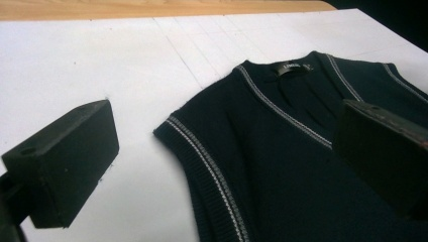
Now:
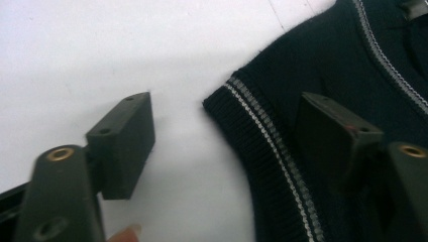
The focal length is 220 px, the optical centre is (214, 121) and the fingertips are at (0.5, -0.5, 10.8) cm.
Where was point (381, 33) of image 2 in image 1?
[261, 85]
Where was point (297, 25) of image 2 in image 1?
[209, 83]
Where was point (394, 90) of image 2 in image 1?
[275, 116]
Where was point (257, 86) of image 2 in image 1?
[189, 123]
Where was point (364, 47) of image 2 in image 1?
[252, 93]
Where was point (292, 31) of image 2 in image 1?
[205, 86]
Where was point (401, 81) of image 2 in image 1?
[278, 110]
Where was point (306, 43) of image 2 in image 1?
[215, 94]
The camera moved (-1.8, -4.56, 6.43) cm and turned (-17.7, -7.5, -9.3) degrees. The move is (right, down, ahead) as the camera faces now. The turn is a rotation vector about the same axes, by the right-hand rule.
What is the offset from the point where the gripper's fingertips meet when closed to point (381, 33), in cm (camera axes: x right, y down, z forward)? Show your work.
Match in image 1: (261, 85)
Lens distortion: small
Without the rotation = (261, 85) rotated by (17.7, 7.5, 9.3) degrees = (311, 18)
Shift in x = 311 − 381 = -70 px
Pixels from centre = 311 − 214 = 97 px
Depth = (focal length × move right − pixels from centre × move ahead) / shift = (220 × (-1.8) − 97 × 6.43) / (-70) = (-396 − 623.71) / (-70) = -1019.71 / (-70) = 14.6 cm
Right of the camera = (x − centre x) × depth / focal length = (381 − 214) × 14.6 / 220 = 11.1 cm
Down from the camera = (y − centre y) × depth / focal length = (33 − 121) × 14.6 / 220 = -5.8 cm
Offset = (right, down, depth) − fingertips = (11.1, -5.8, 14.6) − (0.5, -0.5, 10.8) = (10.6, -5.3, 3.8) cm
Between the fingers? no
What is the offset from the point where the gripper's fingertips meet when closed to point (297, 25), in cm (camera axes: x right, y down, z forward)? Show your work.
Match in image 1: (209, 83)
Lens distortion: small
Without the rotation = (209, 83) rotated by (17.7, 7.5, 9.3) degrees = (252, 8)
Shift in x = 252 − 297 = -45 px
Pixels from centre = 252 − 214 = 38 px
Depth = (focal length × move right − pixels from centre × move ahead) / shift = (220 × (-1.8) − 38 × 6.43) / (-45) = (-396 − 244.34) / (-45) = -640.34 / (-45) = 14.2 cm
Right of the camera = (x − centre x) × depth / focal length = (297 − 214) × 14.2 / 220 = 5.4 cm
Down from the camera = (y − centre y) × depth / focal length = (25 − 121) × 14.2 / 220 = -6.2 cm
Offset = (right, down, depth) − fingertips = (5.4, -6.2, 14.2) − (0.5, -0.5, 10.8) = (4.9, -5.7, 3.4) cm
Between the fingers? no
